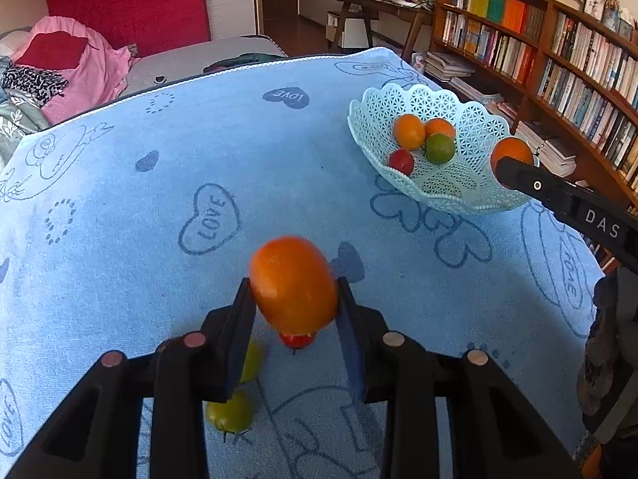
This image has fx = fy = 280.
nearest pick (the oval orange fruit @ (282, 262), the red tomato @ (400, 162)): the oval orange fruit
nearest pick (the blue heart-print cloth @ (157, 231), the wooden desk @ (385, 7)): the blue heart-print cloth
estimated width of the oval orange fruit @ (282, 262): 32 mm
